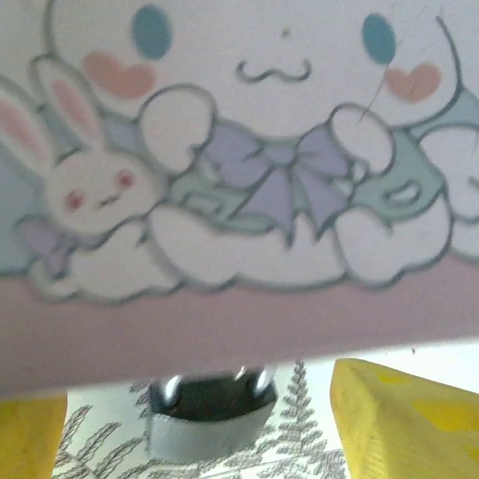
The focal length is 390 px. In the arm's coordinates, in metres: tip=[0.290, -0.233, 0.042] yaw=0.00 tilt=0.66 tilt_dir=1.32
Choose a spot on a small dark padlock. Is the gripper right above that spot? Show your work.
Small dark padlock: at (210, 411)
Going straight down, the gripper lands at: (198, 382)
Error right in the image ≈ 0.003 m
Error up in the image ≈ -0.007 m
Image right, in the arm's axes = (cos(yaw), sin(yaw)) = (cos(0.00), sin(0.00)) = (1.000, 0.000)
Image up, in the arm's axes = (-sin(yaw), cos(yaw)) = (0.000, 1.000)
Move = error right × image right + error up × image up = 0.003 × (1.000, 0.000) + (-0.007) × (0.000, 1.000) = (0.003, -0.007) m
Target = tip + move = (0.290, -0.233) + (0.003, -0.007) = (0.293, -0.240) m
Length of the move = √(0.003² + (-0.007)²) = 0.008 m
Lined up (within 0.02 m)? 0.008 < 0.02, so yes
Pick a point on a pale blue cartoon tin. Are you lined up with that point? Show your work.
Pale blue cartoon tin: at (198, 200)
Going straight down, the gripper lands at: (198, 382)
Error right in the image ≈ -0.009 m
Error up in the image ≈ 0.030 m
Image right, in the arm's axes = (cos(yaw), sin(yaw)) = (cos(0.00), sin(0.00)) = (1.000, 0.000)
Image up, in the arm's axes = (-sin(yaw), cos(yaw)) = (0.000, 1.000)
Move = error right × image right + error up × image up = -0.009 × (1.000, 0.000) + 0.030 × (0.000, 1.000) = (-0.009, 0.030) m
Target = tip + move = (0.290, -0.233) + (-0.009, 0.030) = (0.281, -0.203) m
Length of the move = √((-0.009)² + 0.030²) = 0.031 m
Lined up (within 0.02 m)? 0.031 ≥ 0.02, so no
